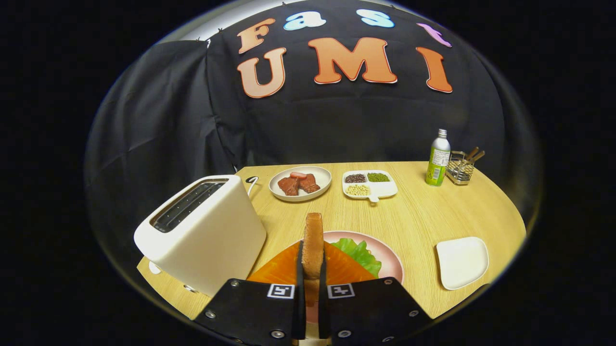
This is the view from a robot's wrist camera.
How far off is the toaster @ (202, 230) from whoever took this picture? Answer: Looks like 14.5 cm.
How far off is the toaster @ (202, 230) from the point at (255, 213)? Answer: About 13.4 cm.
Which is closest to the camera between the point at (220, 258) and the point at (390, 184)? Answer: Looks like the point at (220, 258).
